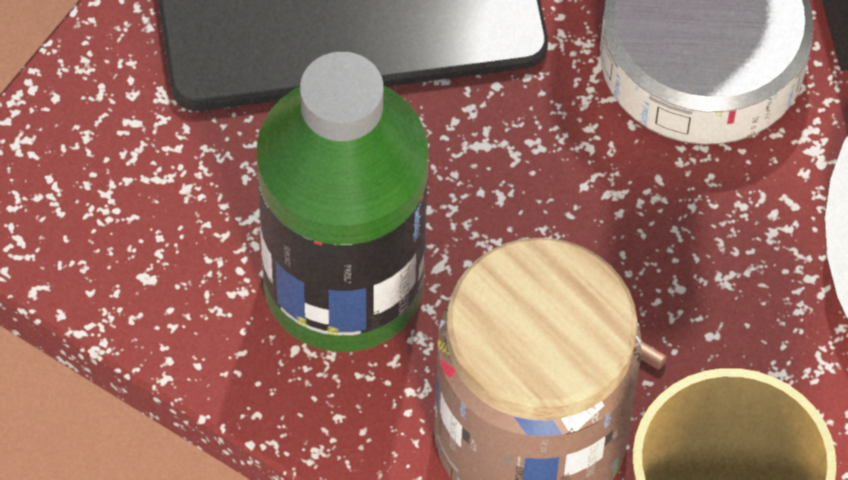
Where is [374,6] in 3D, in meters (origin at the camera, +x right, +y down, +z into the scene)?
(-0.020, -0.097, 1.445)

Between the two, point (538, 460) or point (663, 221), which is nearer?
point (538, 460)

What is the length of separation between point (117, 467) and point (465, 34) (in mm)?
825

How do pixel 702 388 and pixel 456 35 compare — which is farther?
pixel 456 35

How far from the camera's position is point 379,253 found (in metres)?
1.313

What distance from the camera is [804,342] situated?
4.541 ft

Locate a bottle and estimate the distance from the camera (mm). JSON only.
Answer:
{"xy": [342, 207], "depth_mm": 1283}

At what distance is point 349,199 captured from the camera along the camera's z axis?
1281mm

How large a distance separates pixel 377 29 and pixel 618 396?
233 mm

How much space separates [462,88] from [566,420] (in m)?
0.211

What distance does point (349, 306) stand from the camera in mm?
1344

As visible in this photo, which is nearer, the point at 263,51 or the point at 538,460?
the point at 538,460

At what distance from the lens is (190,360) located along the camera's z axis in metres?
1.376

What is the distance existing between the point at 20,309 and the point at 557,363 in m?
0.242

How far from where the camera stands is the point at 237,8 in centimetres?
144.4

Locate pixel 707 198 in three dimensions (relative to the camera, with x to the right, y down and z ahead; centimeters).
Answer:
(11.5, -1.7, 141.4)

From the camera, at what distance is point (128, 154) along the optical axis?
142.0 cm

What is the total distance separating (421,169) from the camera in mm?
1296
